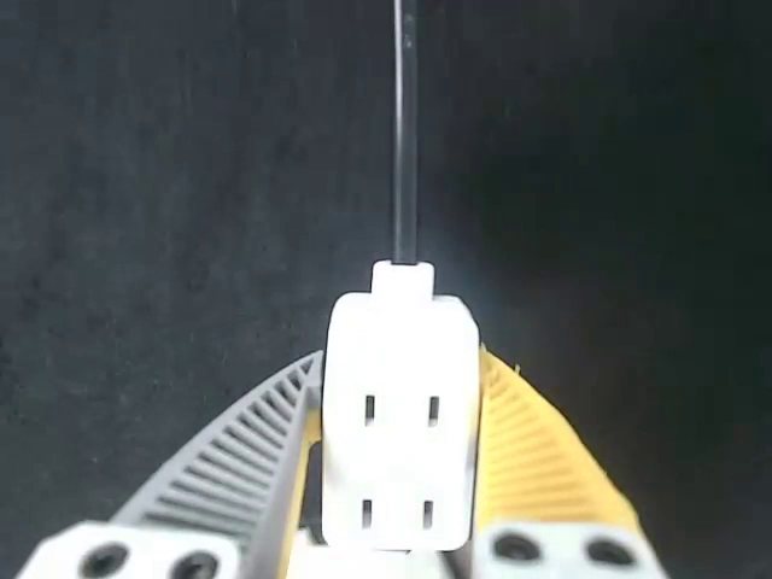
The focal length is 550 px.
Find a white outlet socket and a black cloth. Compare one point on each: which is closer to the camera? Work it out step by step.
White outlet socket: at (398, 416), depth ≈ 11.6 cm
Black cloth: at (144, 182), depth ≈ 18.7 cm
Compare the depths: 11.6 < 18.7
Closer to the camera: white outlet socket
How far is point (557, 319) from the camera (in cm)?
20.3
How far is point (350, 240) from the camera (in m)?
0.19
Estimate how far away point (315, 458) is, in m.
0.23
